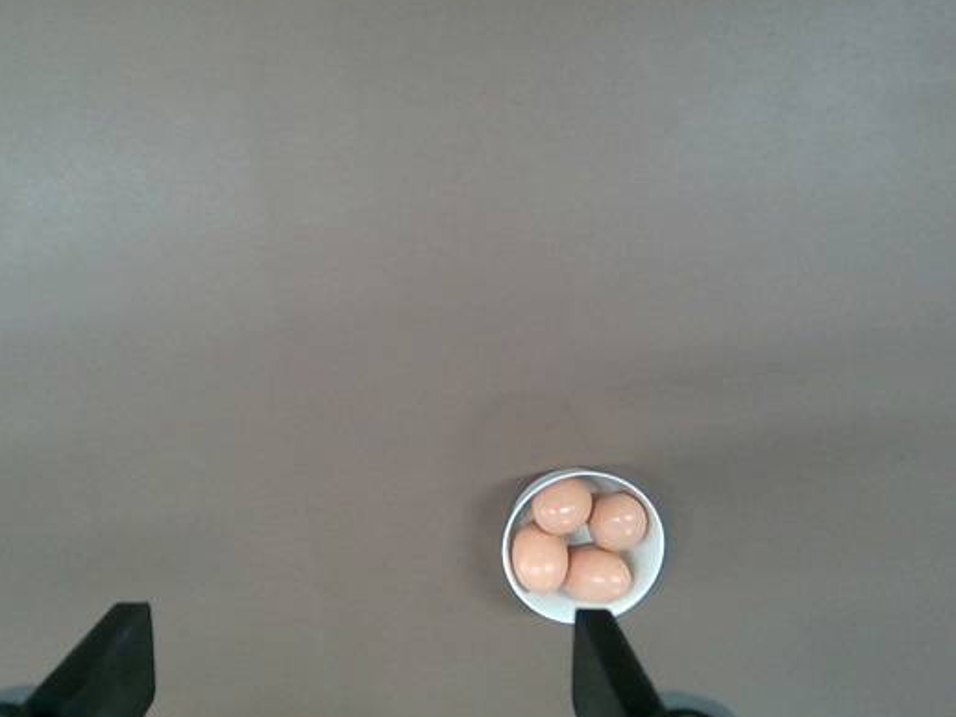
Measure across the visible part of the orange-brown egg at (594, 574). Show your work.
Physical span ≈ 4.5 cm
Edge pixels: (568, 570), (630, 580)
Apparent span = √((630 − 568)² + (580 − 570)²) = 63 px
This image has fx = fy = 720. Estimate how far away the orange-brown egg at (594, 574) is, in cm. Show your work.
Distance = focal length × physical span ÷ apparent span = 720 × 4.5 ÷ 63 = 51.4 cm
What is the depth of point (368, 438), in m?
0.554
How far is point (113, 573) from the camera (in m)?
0.574
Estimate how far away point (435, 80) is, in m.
0.509
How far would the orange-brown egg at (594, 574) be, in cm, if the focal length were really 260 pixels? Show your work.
Distance = focal length × physical span ÷ apparent span = 260 × 4.5 ÷ 63 = 18.6 cm
